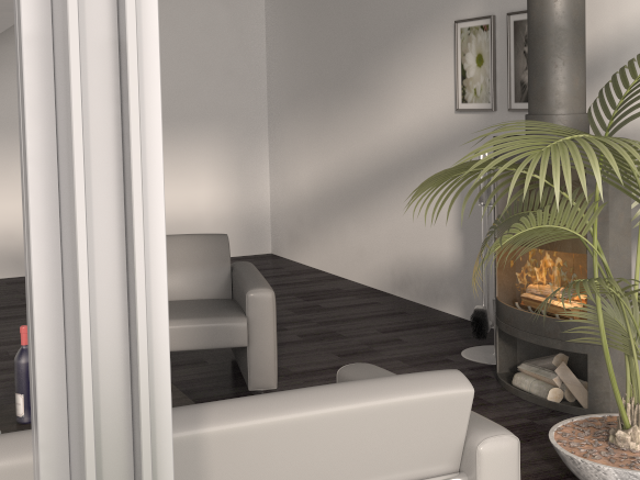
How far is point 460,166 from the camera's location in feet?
12.1

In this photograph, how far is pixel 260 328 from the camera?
15.8 ft

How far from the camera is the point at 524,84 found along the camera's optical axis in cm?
566

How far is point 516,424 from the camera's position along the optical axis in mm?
4437

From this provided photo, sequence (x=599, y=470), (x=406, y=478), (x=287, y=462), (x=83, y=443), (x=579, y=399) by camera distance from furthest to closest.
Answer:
(x=579, y=399)
(x=599, y=470)
(x=406, y=478)
(x=287, y=462)
(x=83, y=443)

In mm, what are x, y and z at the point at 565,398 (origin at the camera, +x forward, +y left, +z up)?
(4704, -1139, -729)

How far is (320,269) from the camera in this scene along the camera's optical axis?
27.3 ft

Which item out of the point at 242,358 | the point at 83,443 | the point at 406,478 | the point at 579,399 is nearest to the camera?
the point at 83,443

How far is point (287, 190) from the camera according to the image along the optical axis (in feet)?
28.9

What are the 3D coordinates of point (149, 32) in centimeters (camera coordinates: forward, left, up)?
(167, 30, 36)

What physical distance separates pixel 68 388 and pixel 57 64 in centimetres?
58

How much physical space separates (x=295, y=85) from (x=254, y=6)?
3.26 ft

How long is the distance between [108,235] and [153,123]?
0.21 meters

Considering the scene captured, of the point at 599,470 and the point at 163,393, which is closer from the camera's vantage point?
the point at 163,393

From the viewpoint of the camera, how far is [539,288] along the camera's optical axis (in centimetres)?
487

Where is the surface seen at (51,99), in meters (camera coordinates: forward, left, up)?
(1.69, 0.48, 0.25)

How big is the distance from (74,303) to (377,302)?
17.7 feet

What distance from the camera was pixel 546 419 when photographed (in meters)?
4.51

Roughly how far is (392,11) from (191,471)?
16.7ft

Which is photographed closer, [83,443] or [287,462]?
[83,443]

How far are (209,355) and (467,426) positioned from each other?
3.10 meters

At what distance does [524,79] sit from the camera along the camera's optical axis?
5.66m
